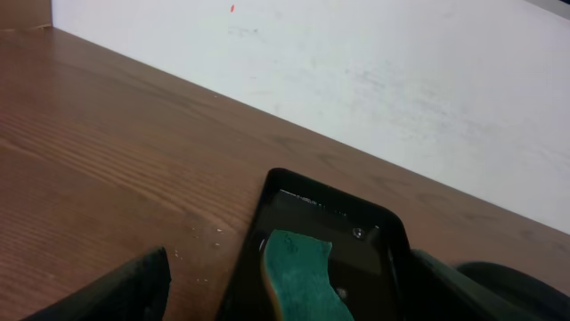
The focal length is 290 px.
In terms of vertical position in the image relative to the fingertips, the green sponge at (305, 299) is further down.
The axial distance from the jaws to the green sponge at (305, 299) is 10.0 centimetres.
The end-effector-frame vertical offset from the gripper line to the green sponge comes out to 14.5 centimetres down.
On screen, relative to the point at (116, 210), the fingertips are lower.
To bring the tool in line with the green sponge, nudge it right.
